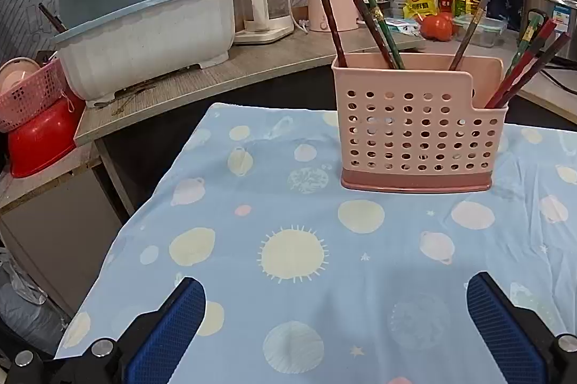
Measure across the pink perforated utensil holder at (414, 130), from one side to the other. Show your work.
Actual size ≈ 15.8 cm
Edge pixels: (419, 53), (419, 192)
Apparent size = 192 - 53 = 139 px
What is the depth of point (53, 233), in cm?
51.6
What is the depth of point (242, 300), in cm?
26.6
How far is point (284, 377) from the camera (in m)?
0.210
